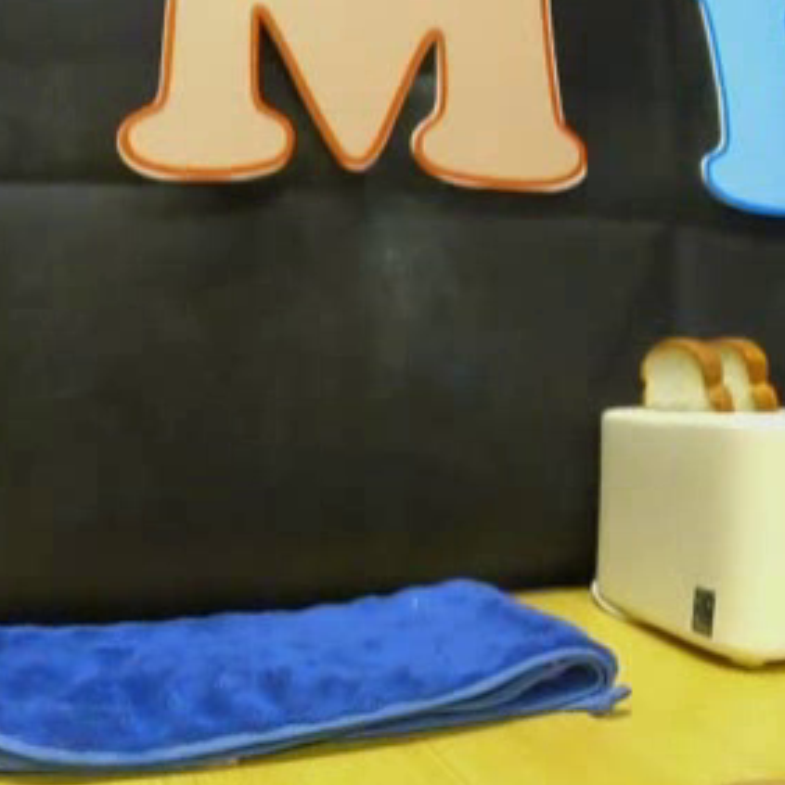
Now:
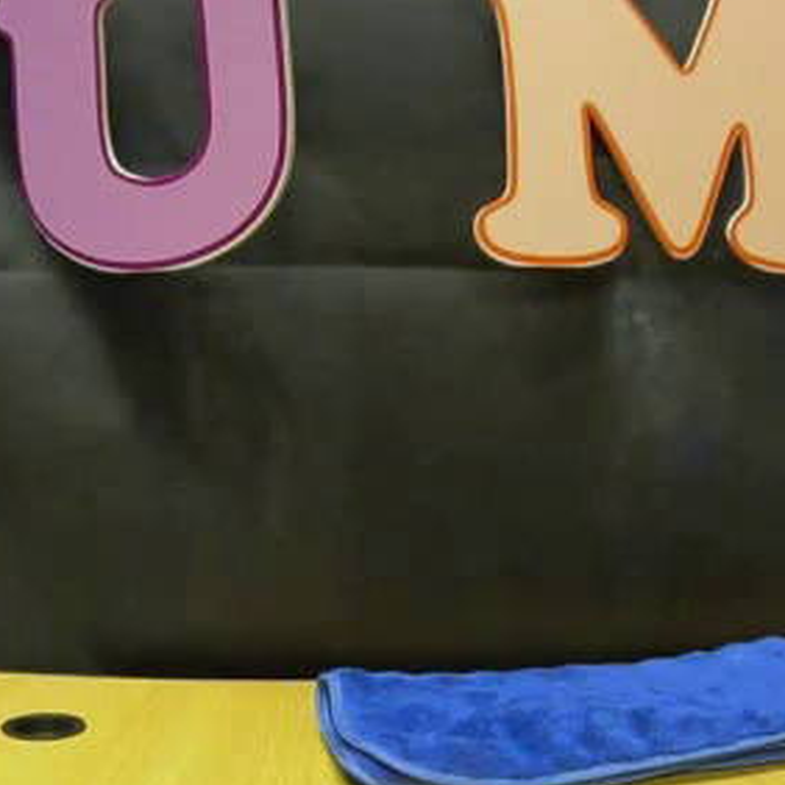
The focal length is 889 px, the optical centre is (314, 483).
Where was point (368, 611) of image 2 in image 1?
[22, 559]
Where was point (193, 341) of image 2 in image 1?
out of view
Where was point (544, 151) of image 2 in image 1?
[203, 56]
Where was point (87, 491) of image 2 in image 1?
out of view
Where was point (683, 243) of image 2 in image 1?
[358, 153]
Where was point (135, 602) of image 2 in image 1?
out of view
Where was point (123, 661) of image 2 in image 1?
out of view
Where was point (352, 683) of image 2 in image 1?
out of view
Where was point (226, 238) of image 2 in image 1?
out of view
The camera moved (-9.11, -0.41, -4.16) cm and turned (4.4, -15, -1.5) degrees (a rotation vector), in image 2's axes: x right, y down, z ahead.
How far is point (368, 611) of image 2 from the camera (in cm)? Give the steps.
Match in image 1: (22, 559)
Lens distortion: too large to triangulate
Depth ≈ 66.9 cm
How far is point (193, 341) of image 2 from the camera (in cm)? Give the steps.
Match in image 1: out of view, so can't triangulate
Depth ≈ 65.3 cm
